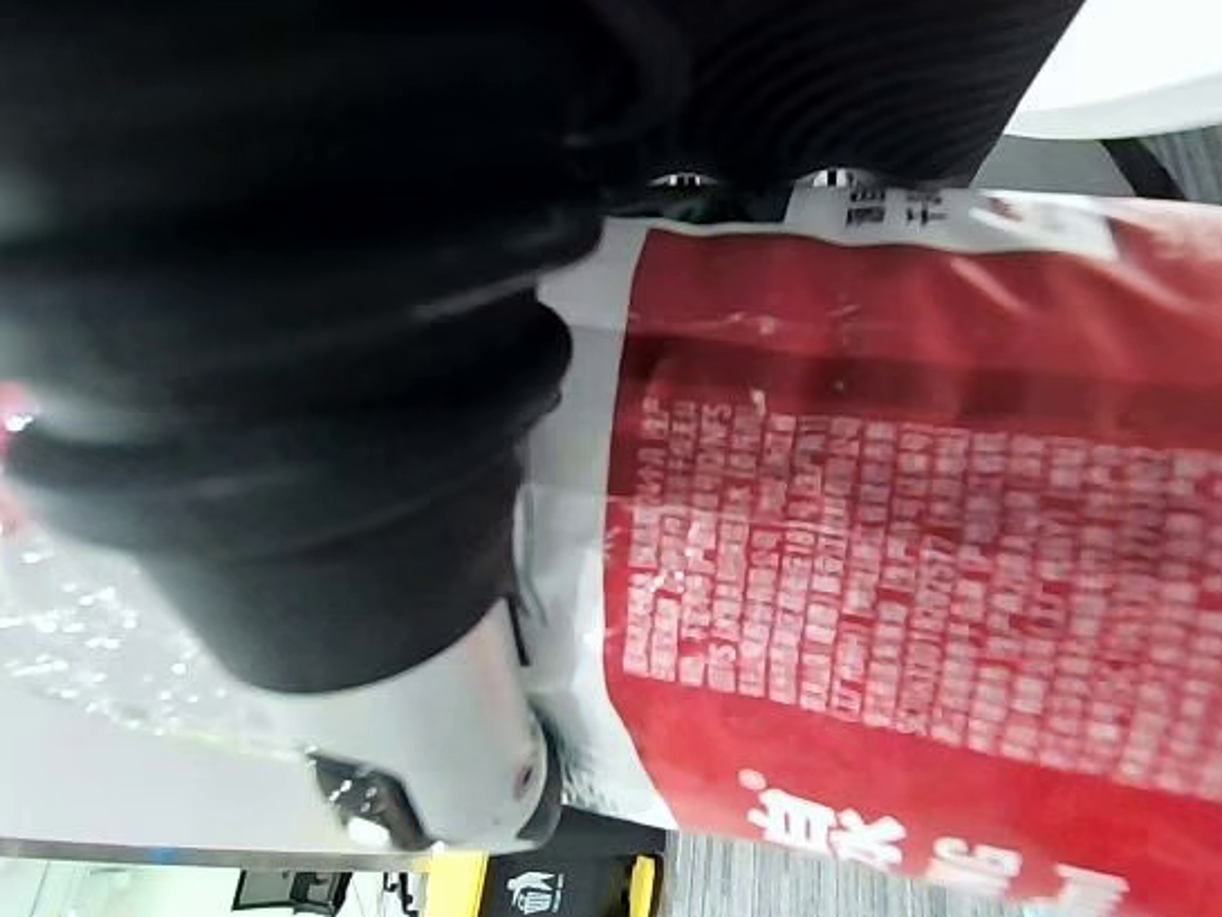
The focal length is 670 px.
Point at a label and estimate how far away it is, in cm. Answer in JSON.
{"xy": [1010, 557], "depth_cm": 6.6}
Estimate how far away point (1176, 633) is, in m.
0.064
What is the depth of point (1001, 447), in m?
0.065
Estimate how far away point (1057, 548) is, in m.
0.065
